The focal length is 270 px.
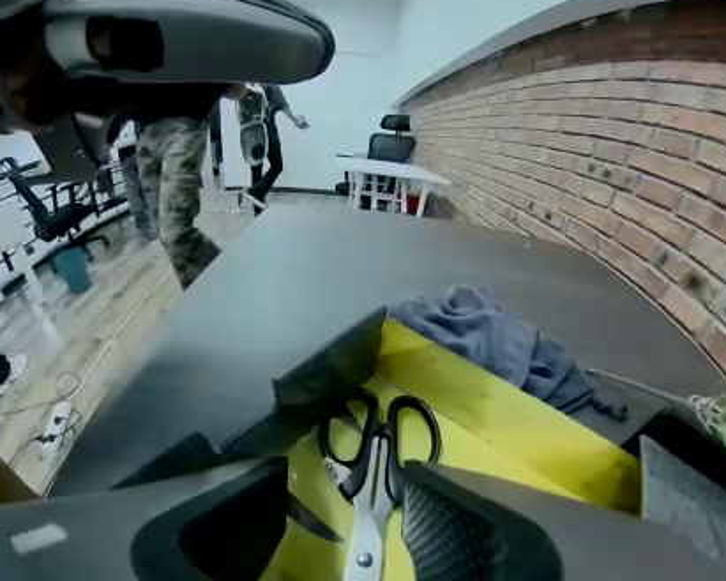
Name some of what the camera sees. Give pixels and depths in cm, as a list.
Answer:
- scissors (363,497): 10.0 cm
- open yellow container (539,430): 11.9 cm

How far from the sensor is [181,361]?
163 millimetres

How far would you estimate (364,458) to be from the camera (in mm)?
117

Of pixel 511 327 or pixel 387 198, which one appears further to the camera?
pixel 387 198

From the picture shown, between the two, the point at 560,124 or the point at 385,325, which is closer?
the point at 385,325

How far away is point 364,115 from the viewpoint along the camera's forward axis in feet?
11.71

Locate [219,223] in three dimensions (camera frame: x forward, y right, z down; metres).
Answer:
(2.772, -1.581, -0.790)

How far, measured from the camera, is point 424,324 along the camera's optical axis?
0.648ft

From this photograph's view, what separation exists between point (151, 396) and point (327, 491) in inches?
5.02

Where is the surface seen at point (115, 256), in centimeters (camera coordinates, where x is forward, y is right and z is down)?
(188.7, -220.9, -38.8)

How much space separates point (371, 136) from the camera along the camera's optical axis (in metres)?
2.81

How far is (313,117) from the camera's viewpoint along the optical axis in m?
3.57

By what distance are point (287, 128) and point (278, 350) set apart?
4346mm

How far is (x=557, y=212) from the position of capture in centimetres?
75.3

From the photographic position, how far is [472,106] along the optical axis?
54.39 inches

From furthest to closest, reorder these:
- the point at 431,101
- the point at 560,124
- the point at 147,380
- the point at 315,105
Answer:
1. the point at 315,105
2. the point at 431,101
3. the point at 560,124
4. the point at 147,380

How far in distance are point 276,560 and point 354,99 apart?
4398 mm

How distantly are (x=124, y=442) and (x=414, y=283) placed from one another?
0.30 meters
